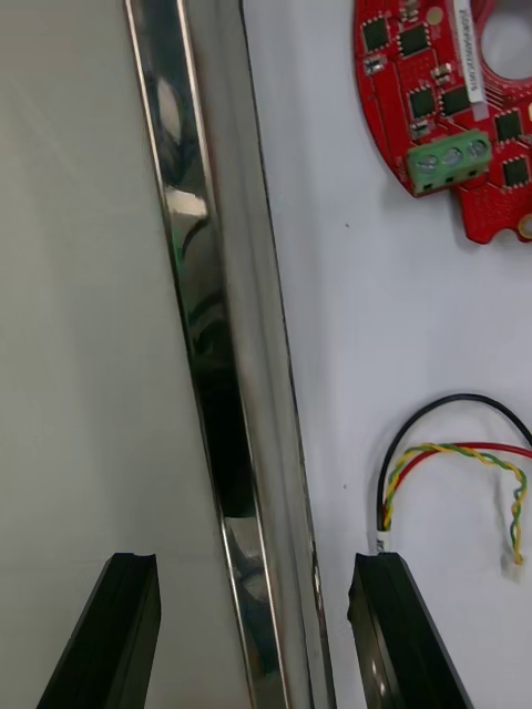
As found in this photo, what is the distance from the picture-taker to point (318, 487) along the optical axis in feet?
0.453

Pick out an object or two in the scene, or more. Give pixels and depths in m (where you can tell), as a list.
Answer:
- red-yellow cable (460, 449)
- circuit board (444, 104): 0.103 m

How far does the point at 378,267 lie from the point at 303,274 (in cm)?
2.0

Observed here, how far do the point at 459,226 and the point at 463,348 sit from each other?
3.4 centimetres

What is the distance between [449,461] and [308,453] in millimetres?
43

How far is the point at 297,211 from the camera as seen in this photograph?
0.381 ft

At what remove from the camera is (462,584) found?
0.474 feet

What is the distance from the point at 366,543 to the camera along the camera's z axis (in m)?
0.143

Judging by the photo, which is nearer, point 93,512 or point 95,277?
point 95,277

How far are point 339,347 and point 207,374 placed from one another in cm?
4.4

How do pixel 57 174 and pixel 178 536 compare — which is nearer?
pixel 57 174

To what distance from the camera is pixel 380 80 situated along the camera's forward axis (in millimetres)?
105

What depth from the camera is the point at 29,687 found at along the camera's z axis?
17.7 centimetres

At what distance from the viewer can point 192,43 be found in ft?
0.266

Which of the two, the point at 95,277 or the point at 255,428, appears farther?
the point at 95,277

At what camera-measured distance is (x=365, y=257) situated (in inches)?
4.66

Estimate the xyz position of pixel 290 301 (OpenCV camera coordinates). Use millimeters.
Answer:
(10, -15, 123)

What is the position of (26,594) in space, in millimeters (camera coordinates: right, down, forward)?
(-87, 91, 163)
